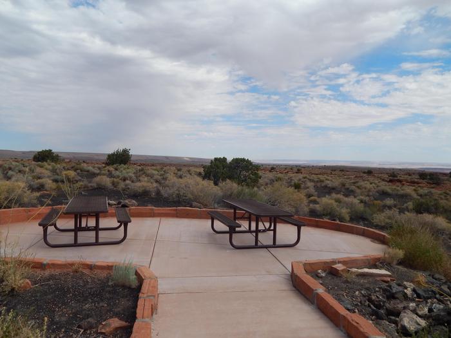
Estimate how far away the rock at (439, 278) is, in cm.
584.0
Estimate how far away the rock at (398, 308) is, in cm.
441.6
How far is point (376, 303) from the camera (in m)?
4.555
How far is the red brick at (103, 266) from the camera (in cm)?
493.8
